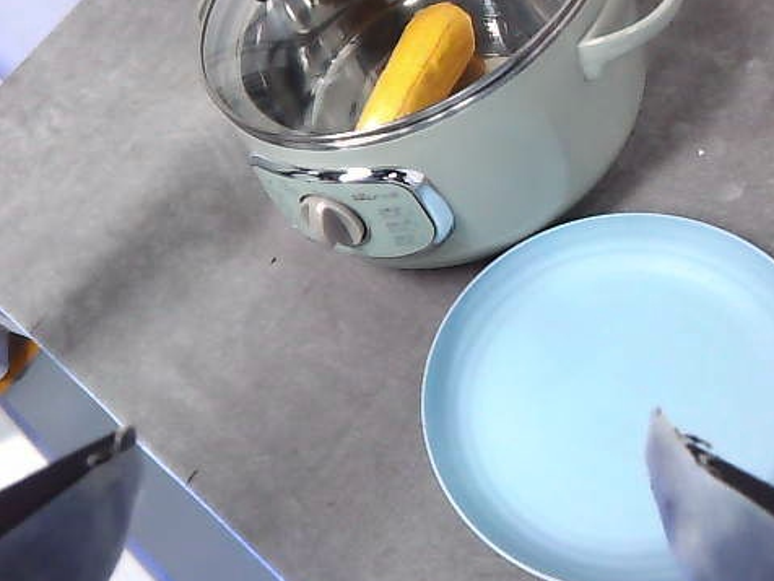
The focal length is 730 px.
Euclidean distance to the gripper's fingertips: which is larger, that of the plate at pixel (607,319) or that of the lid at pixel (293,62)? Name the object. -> the lid
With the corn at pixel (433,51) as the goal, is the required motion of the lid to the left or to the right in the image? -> right
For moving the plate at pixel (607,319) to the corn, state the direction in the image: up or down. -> up
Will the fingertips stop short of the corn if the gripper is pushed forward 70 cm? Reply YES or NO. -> NO
